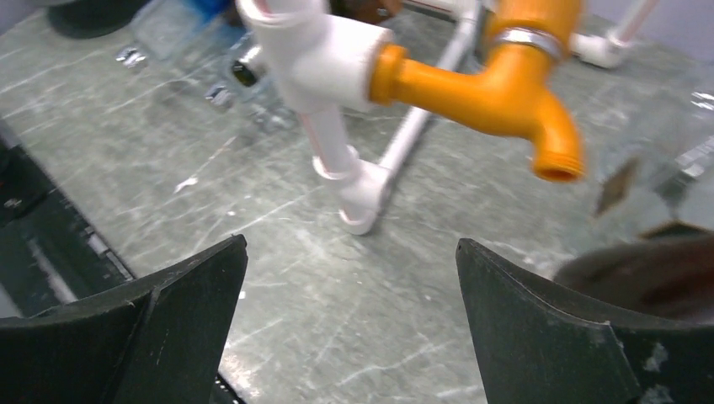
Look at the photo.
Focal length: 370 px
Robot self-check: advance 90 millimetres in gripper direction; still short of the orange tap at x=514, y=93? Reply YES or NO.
NO

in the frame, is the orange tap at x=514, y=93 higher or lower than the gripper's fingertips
The orange tap at x=514, y=93 is higher in the frame.

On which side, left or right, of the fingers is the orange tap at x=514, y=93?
Right, I think.

